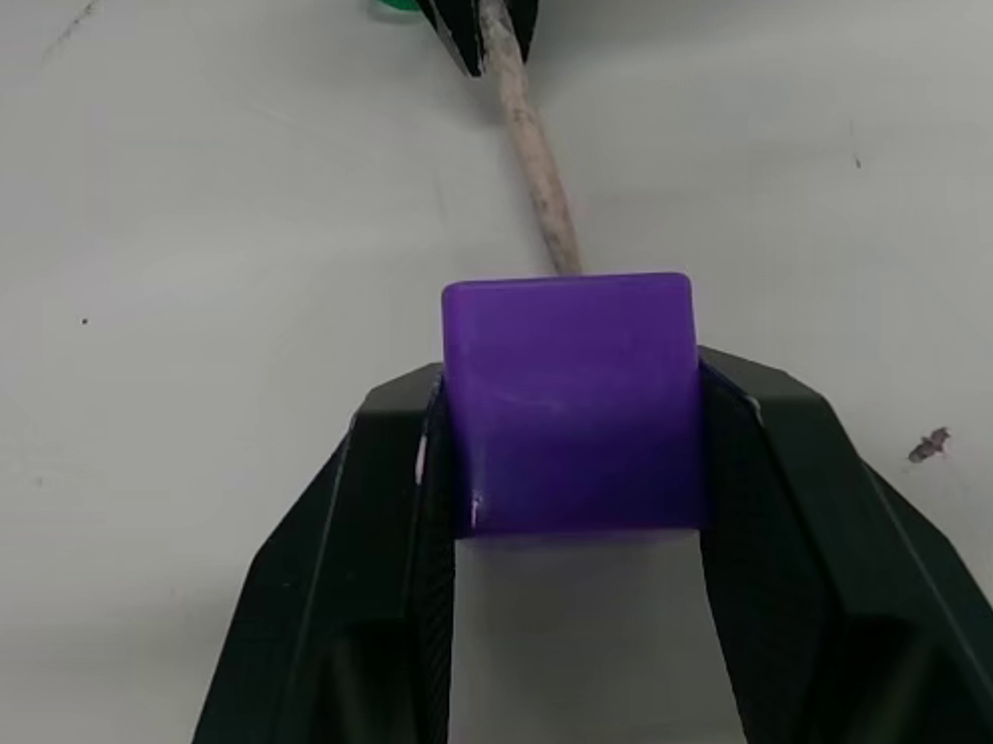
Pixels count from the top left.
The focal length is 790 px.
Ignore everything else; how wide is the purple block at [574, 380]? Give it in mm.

26

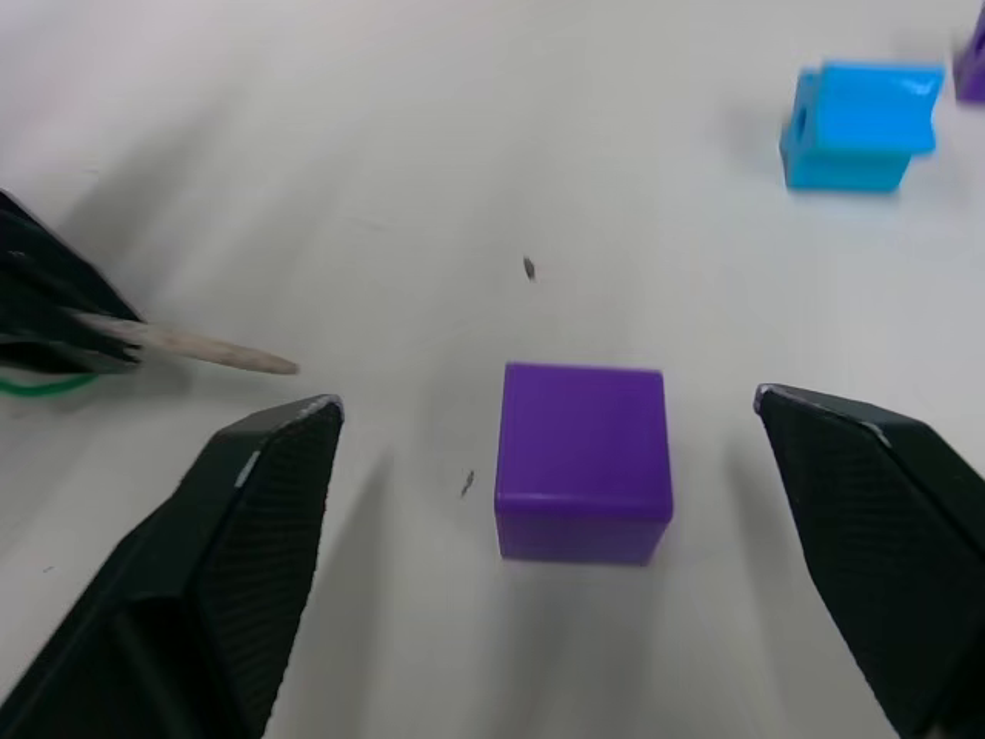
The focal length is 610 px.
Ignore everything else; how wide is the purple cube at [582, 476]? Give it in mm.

27

